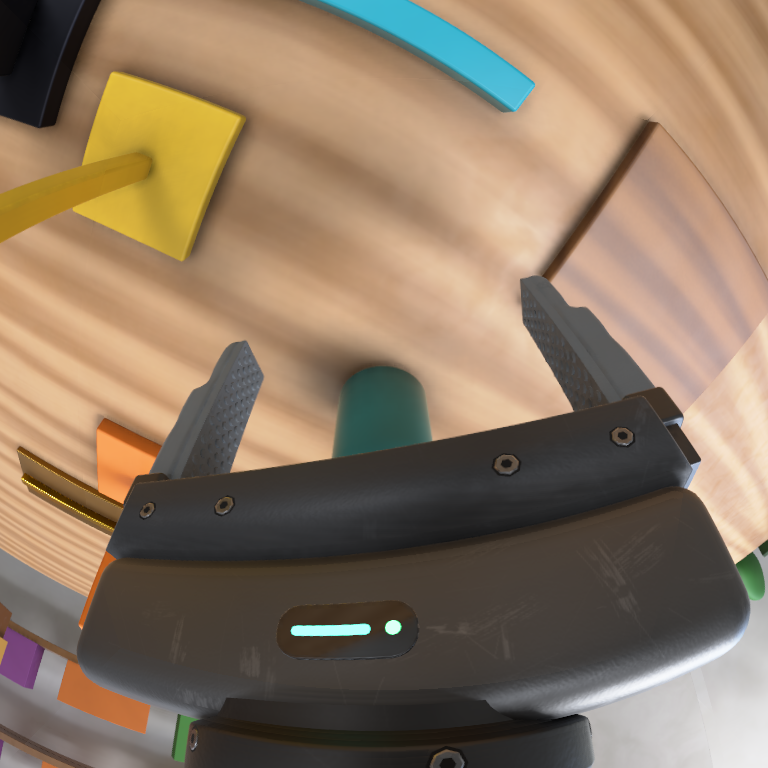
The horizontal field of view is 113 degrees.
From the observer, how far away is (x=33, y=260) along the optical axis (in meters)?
0.173

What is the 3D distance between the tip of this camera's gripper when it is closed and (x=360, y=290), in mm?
56

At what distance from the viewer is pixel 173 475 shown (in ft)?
0.315

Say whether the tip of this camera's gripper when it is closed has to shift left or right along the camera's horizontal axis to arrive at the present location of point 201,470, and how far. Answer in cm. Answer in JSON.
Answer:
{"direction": "left", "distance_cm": 5.4}

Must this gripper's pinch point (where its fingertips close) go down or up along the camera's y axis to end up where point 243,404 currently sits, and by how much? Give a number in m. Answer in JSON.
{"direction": "down", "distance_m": 0.029}

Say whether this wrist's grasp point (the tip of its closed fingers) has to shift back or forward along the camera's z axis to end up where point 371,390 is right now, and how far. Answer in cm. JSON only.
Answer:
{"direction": "forward", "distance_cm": 5.5}

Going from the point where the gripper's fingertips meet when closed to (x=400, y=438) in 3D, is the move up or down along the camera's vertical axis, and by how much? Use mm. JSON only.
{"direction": "down", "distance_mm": 47}

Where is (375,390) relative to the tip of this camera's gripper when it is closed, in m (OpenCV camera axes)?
(-0.004, 0.025, 0.055)

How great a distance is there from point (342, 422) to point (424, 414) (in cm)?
4.4

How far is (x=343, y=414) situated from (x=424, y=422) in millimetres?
43

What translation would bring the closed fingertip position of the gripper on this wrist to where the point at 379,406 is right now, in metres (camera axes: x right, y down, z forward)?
(-0.002, 0.033, 0.044)

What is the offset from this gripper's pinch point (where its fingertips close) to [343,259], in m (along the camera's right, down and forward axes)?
(-0.020, -0.041, 0.037)

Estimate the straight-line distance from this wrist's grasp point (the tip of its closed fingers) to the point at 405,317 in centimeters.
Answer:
6.1

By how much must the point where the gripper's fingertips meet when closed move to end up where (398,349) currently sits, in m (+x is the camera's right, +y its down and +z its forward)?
(0.009, 0.002, 0.070)

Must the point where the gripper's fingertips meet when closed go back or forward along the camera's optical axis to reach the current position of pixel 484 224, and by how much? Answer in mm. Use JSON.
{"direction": "forward", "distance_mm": 26}

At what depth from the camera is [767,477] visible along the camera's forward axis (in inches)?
13.34

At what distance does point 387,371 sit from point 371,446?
5.8 cm

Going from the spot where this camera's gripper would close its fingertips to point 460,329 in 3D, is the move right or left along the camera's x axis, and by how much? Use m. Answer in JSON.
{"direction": "right", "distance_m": 0.043}

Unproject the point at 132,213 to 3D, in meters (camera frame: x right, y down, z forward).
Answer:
(-0.128, -0.087, 0.157)

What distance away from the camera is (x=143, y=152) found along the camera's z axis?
5.46 inches
